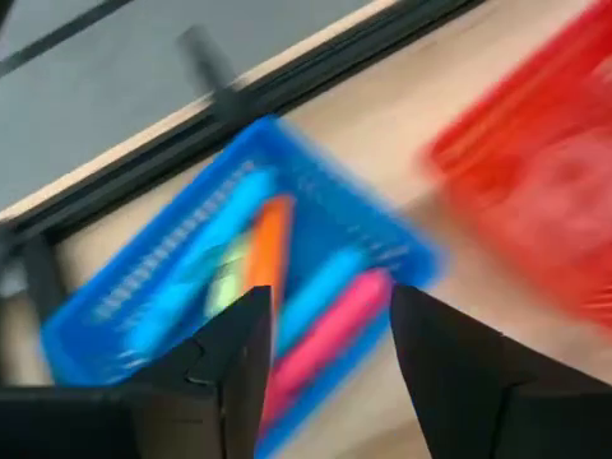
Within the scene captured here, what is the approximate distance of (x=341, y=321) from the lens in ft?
0.661

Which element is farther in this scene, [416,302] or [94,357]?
[94,357]

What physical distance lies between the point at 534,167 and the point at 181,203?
0.192 meters

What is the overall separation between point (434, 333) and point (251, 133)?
148 millimetres

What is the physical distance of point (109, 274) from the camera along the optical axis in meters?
0.201

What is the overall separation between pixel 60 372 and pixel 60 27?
1878mm

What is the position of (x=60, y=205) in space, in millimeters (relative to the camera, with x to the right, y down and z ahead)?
(-157, -15, 259)

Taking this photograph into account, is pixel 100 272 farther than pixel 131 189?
No

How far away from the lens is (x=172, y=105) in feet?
4.576

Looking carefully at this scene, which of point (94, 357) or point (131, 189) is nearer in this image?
point (94, 357)

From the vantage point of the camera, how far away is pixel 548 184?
227 mm

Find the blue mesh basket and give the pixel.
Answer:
[231, 276]

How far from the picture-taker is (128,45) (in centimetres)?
151.7

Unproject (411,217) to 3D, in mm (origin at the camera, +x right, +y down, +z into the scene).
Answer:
(59, -7, 236)

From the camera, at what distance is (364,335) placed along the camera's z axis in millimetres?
183

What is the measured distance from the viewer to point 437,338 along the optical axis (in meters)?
0.080

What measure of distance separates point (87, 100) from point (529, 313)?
1.628 m

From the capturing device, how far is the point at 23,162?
142.2cm
